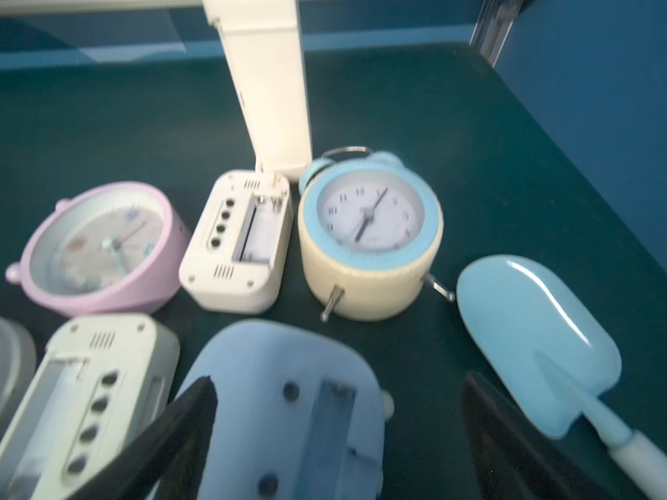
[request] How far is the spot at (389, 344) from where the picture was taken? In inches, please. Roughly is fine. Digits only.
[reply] 7
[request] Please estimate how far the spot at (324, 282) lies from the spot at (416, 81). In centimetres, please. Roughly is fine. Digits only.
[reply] 33
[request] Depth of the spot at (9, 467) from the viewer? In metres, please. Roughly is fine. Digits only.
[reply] 0.12
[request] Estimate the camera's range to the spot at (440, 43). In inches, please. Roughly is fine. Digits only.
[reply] 17
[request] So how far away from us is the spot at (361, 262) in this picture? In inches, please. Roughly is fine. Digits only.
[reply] 6
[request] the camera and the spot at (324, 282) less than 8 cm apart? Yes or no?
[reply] No
